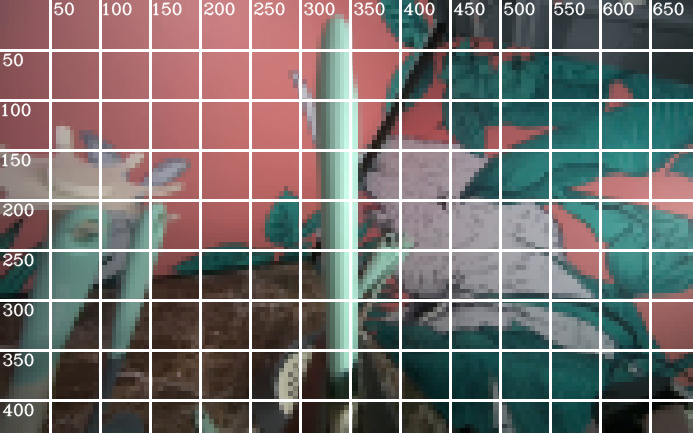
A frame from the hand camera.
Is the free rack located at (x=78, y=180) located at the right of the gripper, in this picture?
No.
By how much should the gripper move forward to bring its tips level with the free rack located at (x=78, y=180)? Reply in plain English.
The free rack located at (x=78, y=180) lies ahead of the gripper tips, along the gripper axis, by 5.2 cm.
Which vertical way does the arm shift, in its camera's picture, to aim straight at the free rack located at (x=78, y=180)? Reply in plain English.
Aiming the end effector at the free rack located at (x=78, y=180) requires, in the camera image, a move up.
